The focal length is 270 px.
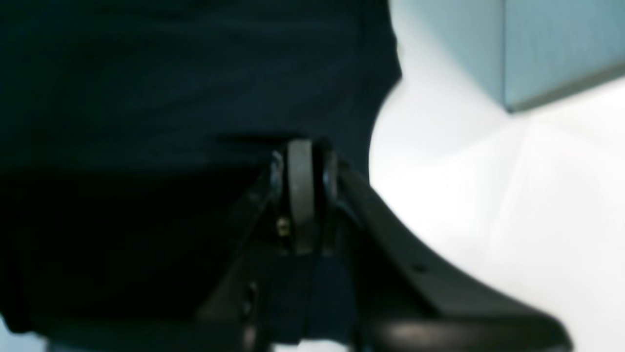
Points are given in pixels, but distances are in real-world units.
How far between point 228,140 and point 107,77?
0.304ft

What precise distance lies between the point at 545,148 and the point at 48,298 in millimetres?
379

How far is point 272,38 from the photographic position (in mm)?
206

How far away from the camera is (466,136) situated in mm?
219

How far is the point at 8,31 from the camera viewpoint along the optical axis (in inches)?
6.81

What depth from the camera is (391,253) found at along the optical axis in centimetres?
6.0

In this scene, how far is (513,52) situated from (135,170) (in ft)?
0.997

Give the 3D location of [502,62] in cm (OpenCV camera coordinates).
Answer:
(16.3, -9.8, 22.9)

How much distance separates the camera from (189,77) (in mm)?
187

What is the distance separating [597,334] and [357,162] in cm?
25.4

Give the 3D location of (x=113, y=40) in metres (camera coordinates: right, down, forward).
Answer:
(-0.140, -0.095, 0.186)

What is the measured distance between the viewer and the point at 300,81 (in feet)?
0.658

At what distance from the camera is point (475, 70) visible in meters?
0.224

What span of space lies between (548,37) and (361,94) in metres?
0.141

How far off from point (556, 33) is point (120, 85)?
307mm

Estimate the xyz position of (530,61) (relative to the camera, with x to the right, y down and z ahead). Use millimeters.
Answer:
(169, -90, 207)

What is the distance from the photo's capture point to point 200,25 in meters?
0.200

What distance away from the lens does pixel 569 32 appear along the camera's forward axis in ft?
0.582
